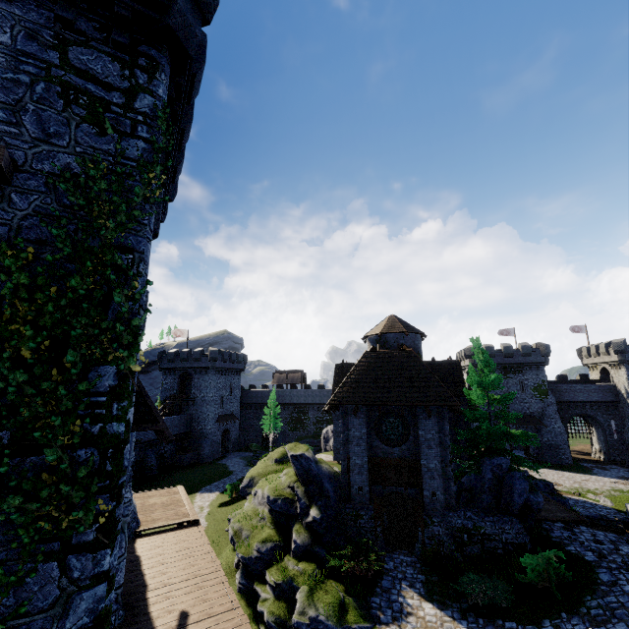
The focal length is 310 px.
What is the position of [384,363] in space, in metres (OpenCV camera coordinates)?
(4.36, 3.02, 19.50)

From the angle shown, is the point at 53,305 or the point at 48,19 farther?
the point at 48,19

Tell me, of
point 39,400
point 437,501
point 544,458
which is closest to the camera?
point 39,400

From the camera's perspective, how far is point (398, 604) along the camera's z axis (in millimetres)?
12922

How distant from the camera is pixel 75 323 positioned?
5.68 m

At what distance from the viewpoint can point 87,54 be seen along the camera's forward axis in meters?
6.85

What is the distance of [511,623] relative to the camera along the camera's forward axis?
1159cm

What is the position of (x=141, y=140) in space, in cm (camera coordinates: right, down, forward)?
(-389, -391, 705)

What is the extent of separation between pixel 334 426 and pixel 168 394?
115ft

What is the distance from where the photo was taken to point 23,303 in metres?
5.41

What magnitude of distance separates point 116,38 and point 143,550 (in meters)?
15.0

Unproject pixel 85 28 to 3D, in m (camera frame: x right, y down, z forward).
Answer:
(-5.04, -6.32, 6.94)

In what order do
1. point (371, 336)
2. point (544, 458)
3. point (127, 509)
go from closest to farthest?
1. point (127, 509)
2. point (371, 336)
3. point (544, 458)

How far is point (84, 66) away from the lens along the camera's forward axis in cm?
677

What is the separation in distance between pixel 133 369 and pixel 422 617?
14.7 metres

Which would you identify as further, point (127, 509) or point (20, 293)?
point (127, 509)

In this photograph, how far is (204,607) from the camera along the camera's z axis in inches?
319

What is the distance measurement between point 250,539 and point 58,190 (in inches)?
729

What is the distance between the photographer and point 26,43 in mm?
6312

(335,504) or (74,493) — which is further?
(335,504)

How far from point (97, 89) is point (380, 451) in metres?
18.6

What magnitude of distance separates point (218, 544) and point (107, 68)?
26.3 meters

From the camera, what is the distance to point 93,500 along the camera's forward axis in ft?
17.7
